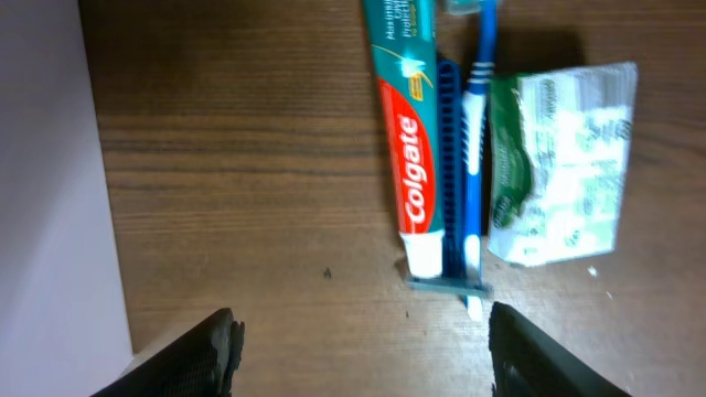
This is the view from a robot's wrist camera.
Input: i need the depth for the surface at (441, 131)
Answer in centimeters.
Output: 16.8 centimeters
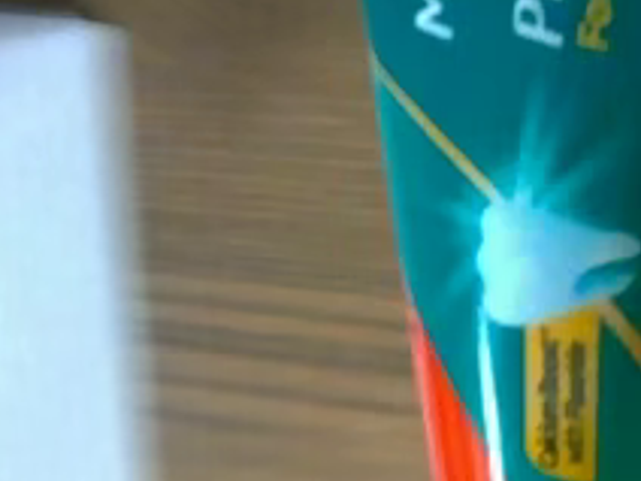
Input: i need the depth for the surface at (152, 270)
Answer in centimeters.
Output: 22.9 centimeters
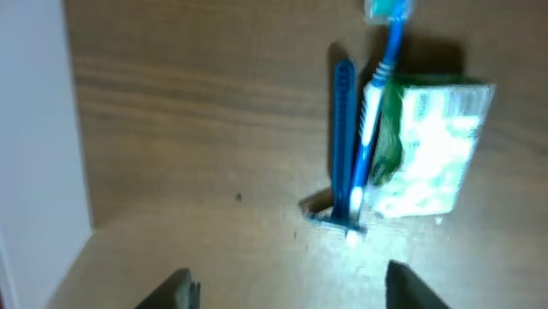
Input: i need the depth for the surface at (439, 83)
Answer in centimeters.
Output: 20.7 centimeters
